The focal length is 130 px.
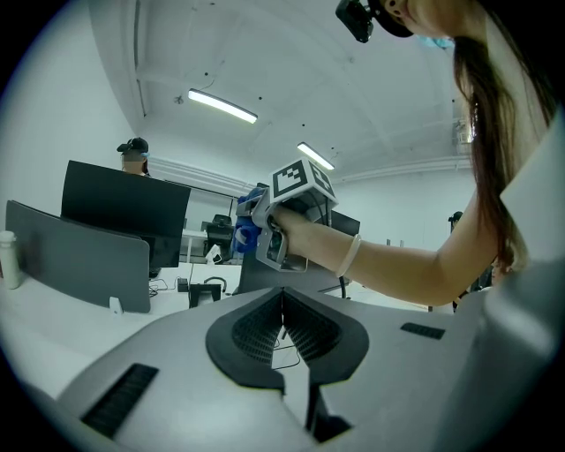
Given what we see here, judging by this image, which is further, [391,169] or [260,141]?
[260,141]

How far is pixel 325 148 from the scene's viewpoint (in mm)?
3144

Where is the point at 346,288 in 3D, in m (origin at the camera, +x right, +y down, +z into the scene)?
(0.471, 0.463, 0.843)

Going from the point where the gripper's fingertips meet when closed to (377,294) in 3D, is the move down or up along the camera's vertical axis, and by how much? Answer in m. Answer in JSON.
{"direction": "down", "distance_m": 0.439}

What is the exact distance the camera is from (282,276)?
0.403 meters

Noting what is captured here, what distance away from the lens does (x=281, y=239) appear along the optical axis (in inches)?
7.94

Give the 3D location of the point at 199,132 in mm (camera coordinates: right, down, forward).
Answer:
(-1932, -2184, 2555)

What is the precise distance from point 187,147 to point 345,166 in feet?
14.061

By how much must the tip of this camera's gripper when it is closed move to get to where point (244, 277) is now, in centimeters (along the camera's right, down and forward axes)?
(-10.4, 9.0, 22.3)

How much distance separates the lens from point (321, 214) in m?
0.219

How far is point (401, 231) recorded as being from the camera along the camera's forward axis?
7.906ft

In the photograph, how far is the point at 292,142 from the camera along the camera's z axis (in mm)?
3093

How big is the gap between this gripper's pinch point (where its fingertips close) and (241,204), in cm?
20.5

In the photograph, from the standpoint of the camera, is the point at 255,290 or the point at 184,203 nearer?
the point at 255,290

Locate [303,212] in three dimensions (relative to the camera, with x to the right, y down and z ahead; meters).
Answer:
(0.043, -0.022, 0.250)

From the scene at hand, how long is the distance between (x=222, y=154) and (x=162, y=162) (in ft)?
4.577

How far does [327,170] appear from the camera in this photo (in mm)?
3930

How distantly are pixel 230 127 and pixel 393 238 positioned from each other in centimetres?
457.0

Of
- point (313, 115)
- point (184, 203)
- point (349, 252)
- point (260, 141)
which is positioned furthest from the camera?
point (260, 141)

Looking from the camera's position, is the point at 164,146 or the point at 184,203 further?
the point at 164,146

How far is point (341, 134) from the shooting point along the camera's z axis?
255.2 centimetres

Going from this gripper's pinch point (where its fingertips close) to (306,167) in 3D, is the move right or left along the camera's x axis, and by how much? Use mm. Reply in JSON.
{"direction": "right", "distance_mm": 28}

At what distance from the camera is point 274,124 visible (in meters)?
2.551

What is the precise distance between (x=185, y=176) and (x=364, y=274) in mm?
3587

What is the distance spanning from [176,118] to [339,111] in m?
3.558

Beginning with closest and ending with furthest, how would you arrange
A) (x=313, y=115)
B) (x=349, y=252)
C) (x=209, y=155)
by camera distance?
1. (x=349, y=252)
2. (x=313, y=115)
3. (x=209, y=155)

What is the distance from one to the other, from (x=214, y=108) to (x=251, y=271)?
3308 mm
